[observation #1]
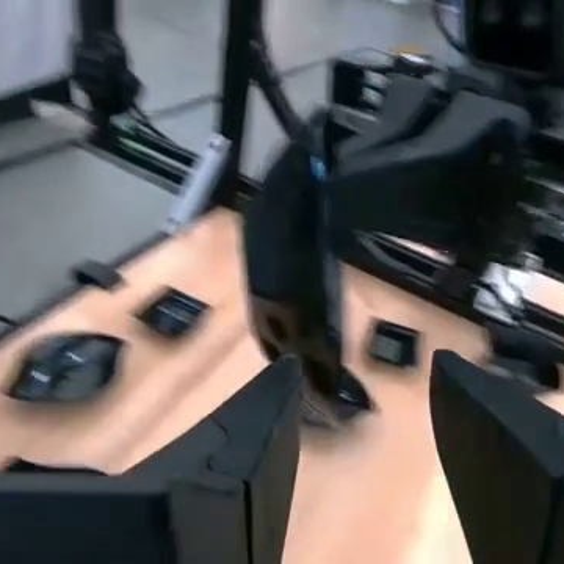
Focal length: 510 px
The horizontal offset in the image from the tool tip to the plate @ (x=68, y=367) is 23.2 centimeters left.
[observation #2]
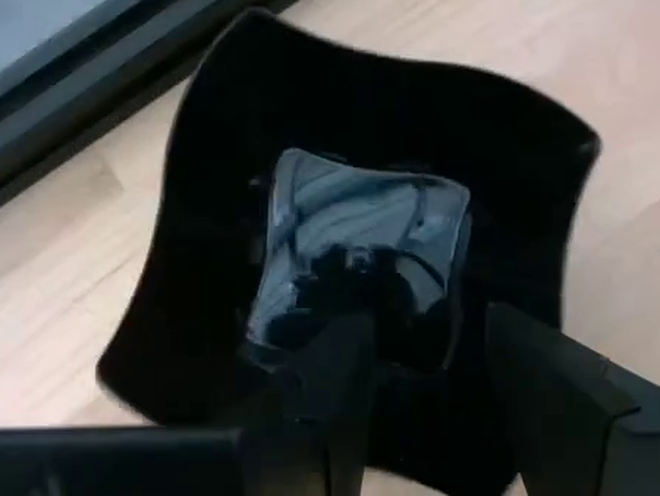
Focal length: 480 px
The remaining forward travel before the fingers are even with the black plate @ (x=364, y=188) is 2.5 centimeters.
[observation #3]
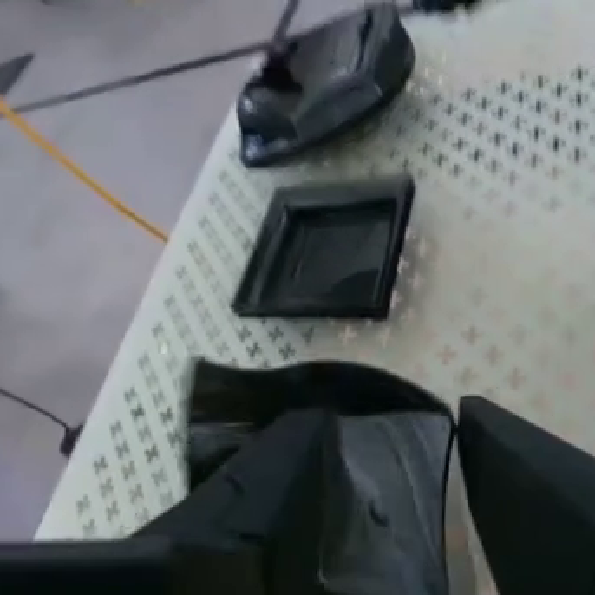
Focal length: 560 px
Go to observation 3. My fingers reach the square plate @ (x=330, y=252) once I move 1.2 centimeters left, 0.5 centimeters up and 11.7 centimeters forward.
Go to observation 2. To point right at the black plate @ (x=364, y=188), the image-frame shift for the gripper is up.
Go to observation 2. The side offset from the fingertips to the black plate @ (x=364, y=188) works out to 1.4 centimeters left.
